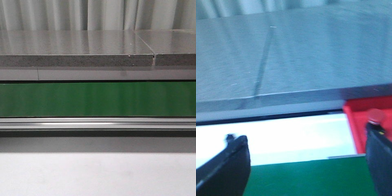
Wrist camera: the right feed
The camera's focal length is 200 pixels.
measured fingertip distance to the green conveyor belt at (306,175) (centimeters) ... 25
